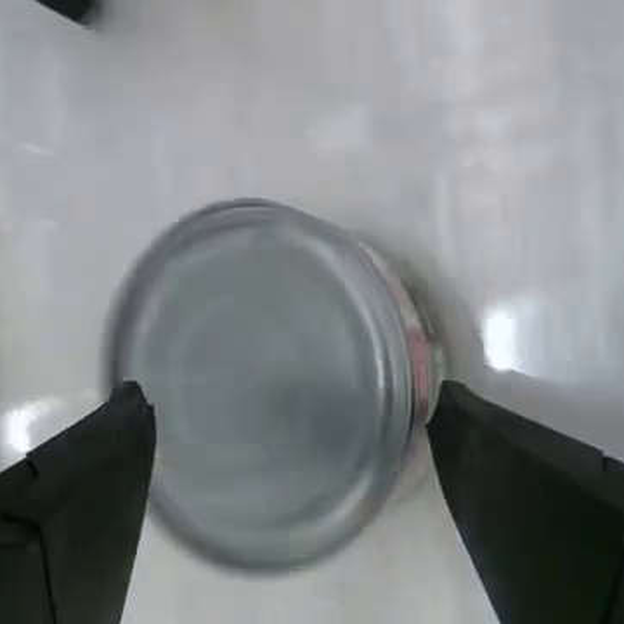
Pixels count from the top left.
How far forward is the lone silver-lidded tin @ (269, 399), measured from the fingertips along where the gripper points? ~0.014 m
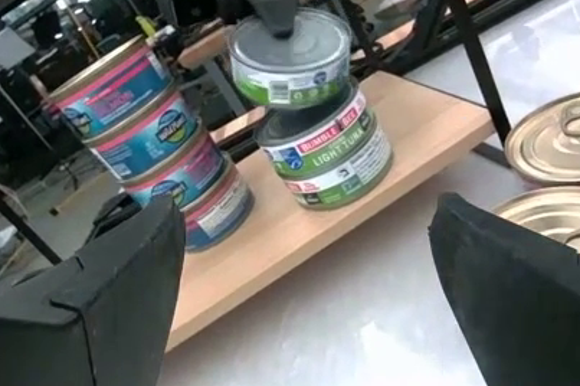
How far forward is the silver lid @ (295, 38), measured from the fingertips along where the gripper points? ~0.235 m
